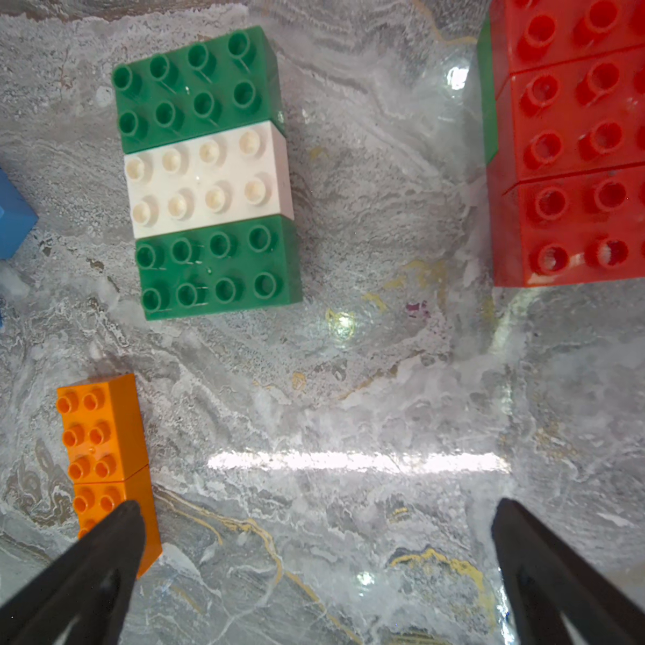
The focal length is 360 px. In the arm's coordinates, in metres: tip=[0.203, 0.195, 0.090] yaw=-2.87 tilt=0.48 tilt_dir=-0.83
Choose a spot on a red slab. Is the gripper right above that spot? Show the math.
Red slab: pixel (630, 151)
Going straight down, the gripper lands at: (355, 422)
Error right in the picture: about 0.088 m
Error up in the picture: about 0.098 m
Picture right, in the arm's axes = (cos(yaw), sin(yaw)) = (cos(-2.87), sin(-2.87)) = (-0.963, -0.268)
Picture up, in the arm's axes = (-sin(yaw), cos(yaw)) = (0.268, -0.963)
Move = error right * picture right + error up * picture up = 0.088 * (-0.963, -0.268) + 0.098 * (0.268, -0.963) = (-0.058, -0.118) m
Target = tip + move = (0.203, 0.195) + (-0.058, -0.118) = (0.145, 0.077) m
Distance to move = sqrt((-0.058)^2 + (-0.118)^2) = 0.131 m
Lined up (within 0.02 m)? 0.131 >= 0.02, so no
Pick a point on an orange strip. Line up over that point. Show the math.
Orange strip: pixel (106, 458)
Going straight down, the gripper lands at: (355, 422)
Error right in the picture: about -0.123 m
Error up in the picture: about -0.020 m
Picture right, in the arm's axes = (cos(yaw), sin(yaw)) = (cos(-2.87), sin(-2.87)) = (-0.963, -0.268)
Picture up, in the arm's axes = (-sin(yaw), cos(yaw)) = (0.268, -0.963)
Move = error right * picture right + error up * picture up = -0.123 * (-0.963, -0.268) + (-0.020) * (0.268, -0.963) = (0.113, 0.052) m
Target = tip + move = (0.203, 0.195) + (0.113, 0.052) = (0.316, 0.247) m
Distance to move = sqrt(0.113^2 + 0.052^2) = 0.124 m
Already lined up (within 0.02 m)? 0.124 >= 0.02, so no
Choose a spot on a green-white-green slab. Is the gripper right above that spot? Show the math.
Green-white-green slab: pixel (208, 174)
Going straight down, the gripper lands at: (355, 422)
Error right in the picture: about -0.051 m
Error up in the picture: about 0.099 m
Picture right, in the arm's axes = (cos(yaw), sin(yaw)) = (cos(-2.87), sin(-2.87)) = (-0.963, -0.268)
Picture up, in the arm's axes = (-sin(yaw), cos(yaw)) = (0.268, -0.963)
Move = error right * picture right + error up * picture up = -0.051 * (-0.963, -0.268) + 0.099 * (0.268, -0.963) = (0.076, -0.082) m
Target = tip + move = (0.203, 0.195) + (0.076, -0.082) = (0.279, 0.113) m
Distance to move = sqrt(0.076^2 + (-0.082)^2) = 0.112 m
Lined up (within 0.02 m)? 0.112 >= 0.02, so no
